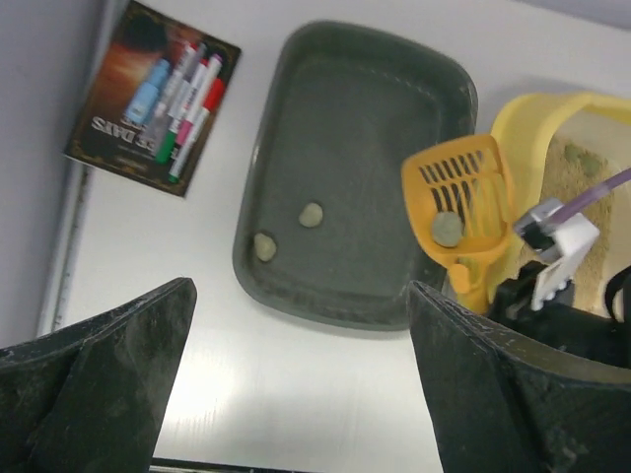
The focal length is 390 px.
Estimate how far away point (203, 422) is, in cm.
48.6
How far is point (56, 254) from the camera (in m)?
0.486
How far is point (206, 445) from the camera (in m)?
0.486
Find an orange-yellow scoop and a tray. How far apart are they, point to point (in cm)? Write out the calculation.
Orange-yellow scoop: at (460, 176), depth ≈ 36.3 cm
Tray: at (362, 98), depth ≈ 52.7 cm
Difference in the image plane ≈ 15.3 cm
Depth difference = 52.7 - 36.3 = 16.4 cm
Total distance = √(difference in the image plane² + depth difference²) = √(15.3² + 16.4²) = 22.4 cm
